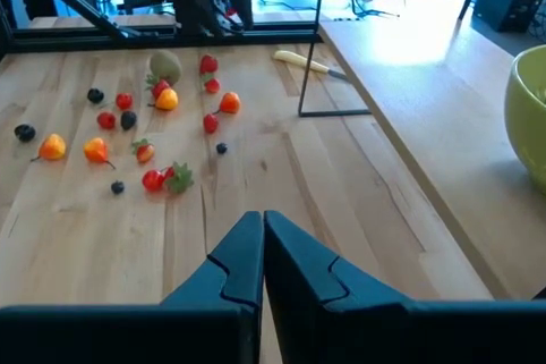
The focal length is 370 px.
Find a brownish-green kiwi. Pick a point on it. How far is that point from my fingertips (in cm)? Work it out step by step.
Where the fingertips would meet: pixel (267, 233), depth ≈ 10.9 cm
Brownish-green kiwi: pixel (164, 66), depth ≈ 61.0 cm
Ahead = object depth - fingertip depth = 61.0 - 10.9 = 50.1 cm
Right of the fingertips ≈ -12.2 cm
Down from the fingertips ≈ -19.1 cm
Total distance = √(ahead² + right² + down²) = √(50.1² + (-12.2)² + (-19.1)²) = 55.0 cm
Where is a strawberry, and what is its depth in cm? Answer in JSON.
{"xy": [207, 67], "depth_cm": 64.4}
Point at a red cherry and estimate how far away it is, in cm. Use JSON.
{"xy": [210, 119], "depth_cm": 53.0}
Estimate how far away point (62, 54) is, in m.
0.708
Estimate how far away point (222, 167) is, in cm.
47.9
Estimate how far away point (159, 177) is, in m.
0.440
